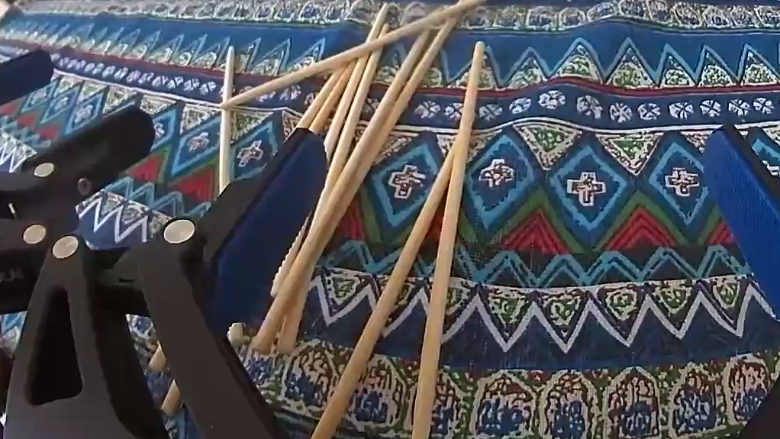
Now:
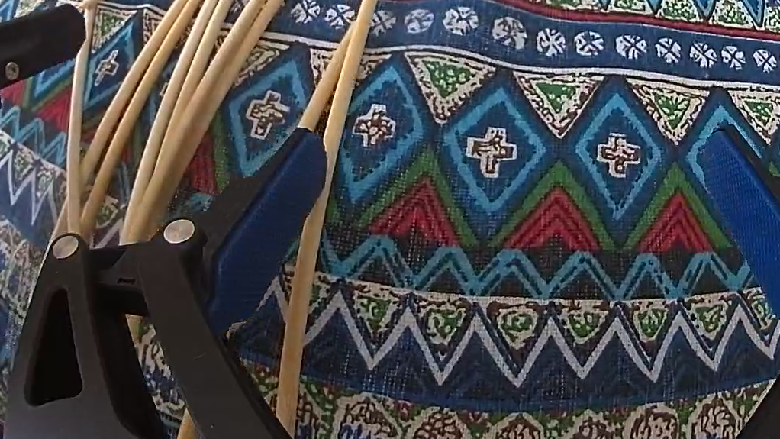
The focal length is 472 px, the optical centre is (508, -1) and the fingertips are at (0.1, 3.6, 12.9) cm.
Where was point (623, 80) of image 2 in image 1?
[678, 133]
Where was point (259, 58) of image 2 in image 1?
[394, 143]
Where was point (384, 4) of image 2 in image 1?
[490, 100]
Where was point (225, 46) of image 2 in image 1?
[364, 136]
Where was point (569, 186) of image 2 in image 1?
[647, 205]
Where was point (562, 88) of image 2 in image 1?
[633, 143]
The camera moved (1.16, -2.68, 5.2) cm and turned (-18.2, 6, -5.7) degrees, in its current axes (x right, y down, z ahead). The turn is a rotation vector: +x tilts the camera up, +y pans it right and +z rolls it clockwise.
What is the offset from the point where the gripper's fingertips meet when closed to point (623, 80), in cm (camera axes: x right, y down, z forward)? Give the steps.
Same point in image 1: (678, 133)
Lens distortion: too large to triangulate
Depth by eye ≈ 15.3 cm
Right of the camera = (x − centre x) × depth ÷ focal length = (623 − 508) × 15.3 ÷ 472 = 3.7 cm
Down from the camera = (y − centre y) × depth ÷ focal length = (80 − (-1)) × 15.3 ÷ 472 = 2.6 cm
Offset = (right, down, depth) − fingertips = (3.7, 2.6, 15.3) − (0.1, 3.6, 12.9) = (3.6, -1.0, 2.4) cm
Would the fingertips close on that exact spot? no
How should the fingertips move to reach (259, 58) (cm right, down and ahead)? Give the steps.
Same point in image 1: (394, 143)
Lens distortion: large, but it mostly cancels out here
Corrected for the turn = (394, 143) rotated by (18.2, -6, 5.7) degrees = (339, -23)
Shift in y = -23 − 58 = -81 px
Pixels from centre = -23 − (-1) = -22 px
Depth = (focal length × move down − pixels from centre × move ahead) ÷ shift = (472 × (-2.68) − (-22) × 5.2) ÷ (-81) = (-1264.96 − (-114.4)) ÷ (-81) = -1150.56 ÷ (-81) = 14.2 cm
Right of the camera ≈ -8.4 cm
Down from the camera ≈ 2.0 cm
Offset = (right, down, depth) − fingertips = (-8.4, 2.0, 14.2) − (0.1, 3.6, 12.9) = (-8.5, -1.6, 1.3) cm
Would the fingertips close on that exact spot? no
